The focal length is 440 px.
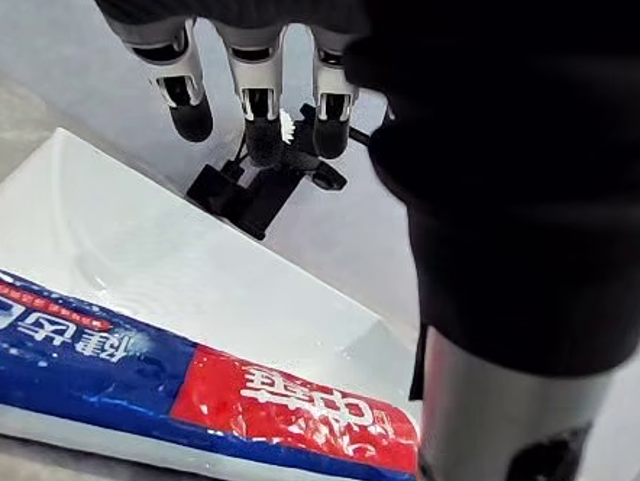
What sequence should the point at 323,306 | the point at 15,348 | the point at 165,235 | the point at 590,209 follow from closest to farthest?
the point at 590,209 < the point at 15,348 < the point at 165,235 < the point at 323,306

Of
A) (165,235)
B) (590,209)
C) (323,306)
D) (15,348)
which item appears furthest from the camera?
(323,306)

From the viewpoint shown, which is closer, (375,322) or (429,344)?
(429,344)

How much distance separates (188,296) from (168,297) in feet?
0.07

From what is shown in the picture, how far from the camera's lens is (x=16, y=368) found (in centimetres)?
9.8

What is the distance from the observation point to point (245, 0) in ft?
0.23

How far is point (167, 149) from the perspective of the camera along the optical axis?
518mm

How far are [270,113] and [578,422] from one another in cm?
14.7

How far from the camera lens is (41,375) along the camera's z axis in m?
0.10

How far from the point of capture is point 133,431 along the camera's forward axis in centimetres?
10.9

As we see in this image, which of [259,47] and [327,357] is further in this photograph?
[327,357]

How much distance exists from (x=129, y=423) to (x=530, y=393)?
0.294 ft

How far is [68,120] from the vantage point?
450 mm

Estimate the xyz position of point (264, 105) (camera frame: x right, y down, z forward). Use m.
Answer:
(-0.022, -0.054, 0.172)

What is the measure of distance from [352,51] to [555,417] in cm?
6.4

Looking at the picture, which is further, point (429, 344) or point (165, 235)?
point (165, 235)

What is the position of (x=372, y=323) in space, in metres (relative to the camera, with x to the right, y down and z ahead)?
(0.069, 0.109, 0.586)

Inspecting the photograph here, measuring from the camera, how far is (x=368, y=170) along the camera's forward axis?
0.64 metres

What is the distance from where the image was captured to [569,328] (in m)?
0.06

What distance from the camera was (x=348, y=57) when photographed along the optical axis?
0.194 feet

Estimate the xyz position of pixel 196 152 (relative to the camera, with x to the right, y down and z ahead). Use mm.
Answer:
(-155, -109, 537)

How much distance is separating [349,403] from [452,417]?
104 mm

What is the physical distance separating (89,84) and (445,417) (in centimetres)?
51.0
